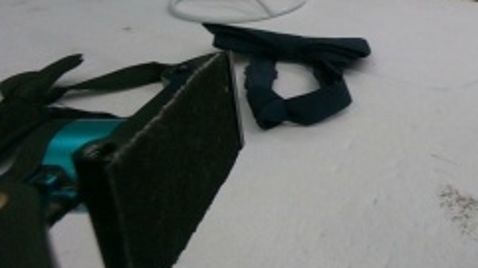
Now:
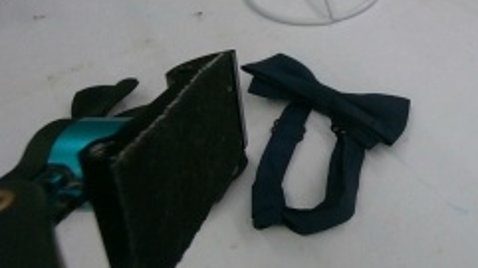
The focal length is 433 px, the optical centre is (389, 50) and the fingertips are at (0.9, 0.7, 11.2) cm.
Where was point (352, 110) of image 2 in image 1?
[318, 47]
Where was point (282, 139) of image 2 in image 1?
[259, 74]
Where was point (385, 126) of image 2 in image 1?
[354, 49]
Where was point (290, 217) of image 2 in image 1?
[293, 107]
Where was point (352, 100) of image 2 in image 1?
[316, 42]
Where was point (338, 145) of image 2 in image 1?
[315, 68]
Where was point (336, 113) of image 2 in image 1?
[304, 50]
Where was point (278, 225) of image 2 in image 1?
[282, 123]
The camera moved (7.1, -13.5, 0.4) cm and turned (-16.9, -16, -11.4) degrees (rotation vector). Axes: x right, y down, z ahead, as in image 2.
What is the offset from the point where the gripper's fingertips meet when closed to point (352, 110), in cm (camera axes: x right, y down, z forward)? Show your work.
Same point in image 1: (318, 47)
Lens distortion: small
With the camera's turn undone = (318, 47) rotated by (16.9, 16, 11.4) degrees = (455, -87)
Parallax in y = -87 − 110 = -197 px
Pixels from centre = -87 − 50 = -137 px
Depth = (focal length × move down − pixels from centre × move ahead) ÷ parallax = (433 × (-13.5) − (-137) × 0.4) ÷ (-197) = (-5845.5 − (-54.8)) ÷ (-197) = -5790.7 ÷ (-197) = 29.4 cm
Right of the camera = (x − centre x) × depth ÷ focal length = (352 − 389) × 29.4 ÷ 433 = -2.5 cm
Down from the camera = (y − centre y) × depth ÷ focal length = (110 − 50) × 29.4 ÷ 433 = 4.1 cm
Offset = (right, down, depth) − fingertips = (-2.5, 4.1, 29.4) − (0.9, 0.7, 11.2) = (-3.4, 3.4, 18.2) cm
Between the fingers? no
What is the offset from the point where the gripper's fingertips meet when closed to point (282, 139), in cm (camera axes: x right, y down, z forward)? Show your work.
Same point in image 1: (259, 74)
Lens distortion: small
With the camera's turn undone = (259, 74) rotated by (16.9, 16, 11.4) degrees = (392, -68)
Parallax in y = -68 − 139 = -207 px
Pixels from centre = -68 − 50 = -118 px
Depth = (focal length × move down − pixels from centre × move ahead) ÷ parallax = (433 × (-13.5) − (-118) × 0.4) ÷ (-207) = (-5845.5 − (-47.2)) ÷ (-207) = -5798.3 ÷ (-207) = 28.0 cm
Right of the camera = (x − centre x) × depth ÷ focal length = (282 − 389) × 28.0 ÷ 433 = -6.9 cm
Down from the camera = (y − centre y) × depth ÷ focal length = (139 − 50) × 28.0 ÷ 433 = 5.8 cm
Offset = (right, down, depth) − fingertips = (-6.9, 5.8, 28.0) − (0.9, 0.7, 11.2) = (-7.8, 5.1, 16.8) cm
Between the fingers? no
